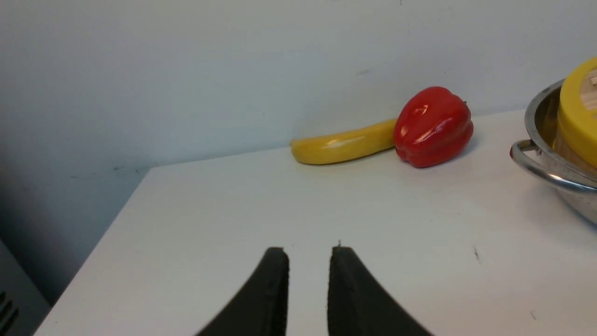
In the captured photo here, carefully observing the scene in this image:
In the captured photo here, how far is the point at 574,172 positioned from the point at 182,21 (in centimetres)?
44.1

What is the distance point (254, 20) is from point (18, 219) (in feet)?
1.692

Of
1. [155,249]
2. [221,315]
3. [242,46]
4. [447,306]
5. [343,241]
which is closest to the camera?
[221,315]

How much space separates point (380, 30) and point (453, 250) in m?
0.283

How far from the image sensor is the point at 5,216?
2.272 feet

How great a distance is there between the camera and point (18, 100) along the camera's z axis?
57.7 centimetres

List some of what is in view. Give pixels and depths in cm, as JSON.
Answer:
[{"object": "pot", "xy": [550, 154], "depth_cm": 33.4}]

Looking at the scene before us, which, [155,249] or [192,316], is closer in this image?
[192,316]

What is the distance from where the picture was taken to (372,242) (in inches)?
15.52

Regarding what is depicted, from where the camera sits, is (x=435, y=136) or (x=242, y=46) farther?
(x=242, y=46)

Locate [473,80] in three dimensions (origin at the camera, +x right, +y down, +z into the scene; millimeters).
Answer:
(220, -118, 541)

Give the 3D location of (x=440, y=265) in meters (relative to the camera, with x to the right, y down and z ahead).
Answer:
(0.117, 0.077, 0.355)

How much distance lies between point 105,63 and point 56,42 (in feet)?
0.200

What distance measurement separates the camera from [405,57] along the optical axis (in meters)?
0.527

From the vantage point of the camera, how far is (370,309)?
8.3 centimetres

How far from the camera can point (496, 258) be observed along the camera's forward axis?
350mm

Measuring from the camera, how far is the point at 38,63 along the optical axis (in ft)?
1.797

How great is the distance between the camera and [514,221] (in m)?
0.382
